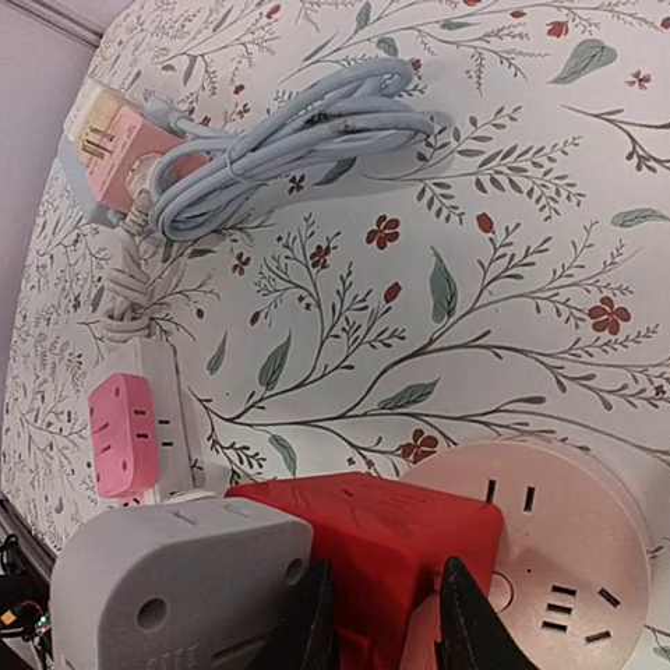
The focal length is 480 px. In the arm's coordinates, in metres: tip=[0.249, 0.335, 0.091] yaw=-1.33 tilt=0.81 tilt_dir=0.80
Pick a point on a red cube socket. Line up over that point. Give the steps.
Red cube socket: pixel (388, 533)
Going straight down, the gripper lands at: (385, 578)
Offset right in the picture: about 0.003 m
Offset up in the picture: about 0.011 m
Picture right, in the arm's axes = (cos(yaw), sin(yaw)) = (cos(-1.33), sin(-1.33)) = (0.238, -0.971)
Picture up, in the arm's axes = (-sin(yaw), cos(yaw)) = (0.971, 0.238)
Move = offset right * picture right + offset up * picture up = 0.003 * (0.238, -0.971) + 0.011 * (0.971, 0.238) = (0.011, 0.000) m
Goal = tip + move = (0.249, 0.335) + (0.011, 0.000) = (0.260, 0.335) m
Length of the move = sqrt(0.011^2 + 0.000^2) = 0.011 m
Lined up before the move (within 0.02 m)? 0.011 < 0.02, so yes
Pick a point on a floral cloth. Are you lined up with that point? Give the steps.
Floral cloth: pixel (588, 268)
Going straight down, the gripper lands at: (385, 578)
Offset right in the picture: about 0.042 m
Offset up in the picture: about 0.088 m
Picture right, in the arm's axes = (cos(yaw), sin(yaw)) = (cos(-1.33), sin(-1.33)) = (0.238, -0.971)
Picture up, in the arm's axes = (-sin(yaw), cos(yaw)) = (0.971, 0.238)
Move = offset right * picture right + offset up * picture up = 0.042 * (0.238, -0.971) + 0.088 * (0.971, 0.238) = (0.095, -0.020) m
Goal = tip + move = (0.249, 0.335) + (0.095, -0.020) = (0.344, 0.315) m
Length of the move = sqrt(0.095^2 + (-0.020)^2) = 0.097 m
Lined up (within 0.02 m)? 0.097 >= 0.02, so no
